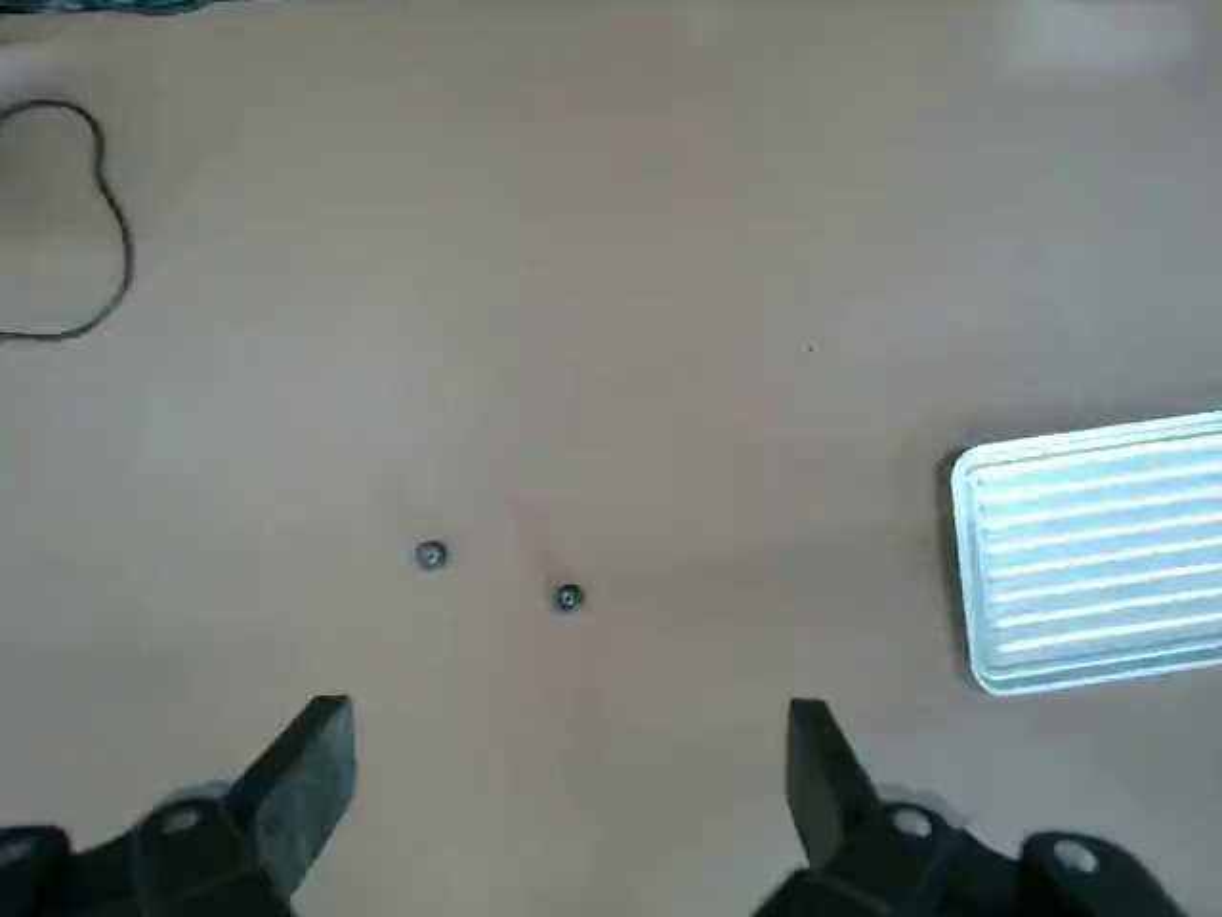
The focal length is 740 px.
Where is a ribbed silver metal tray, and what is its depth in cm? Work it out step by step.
Pixel: (1089, 533)
Edge pixels: (1084, 433), (1111, 678)
Size in the image = √((1111 - 1084)² + (678 - 433)²) = 246 px
True size ≈ 19.5 cm
Depth = focal length × true size / size in the image = 740 × 19.5 / 246 = 58.7 cm
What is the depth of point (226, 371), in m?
0.563
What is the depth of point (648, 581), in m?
0.577
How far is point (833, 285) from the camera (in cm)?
56.9
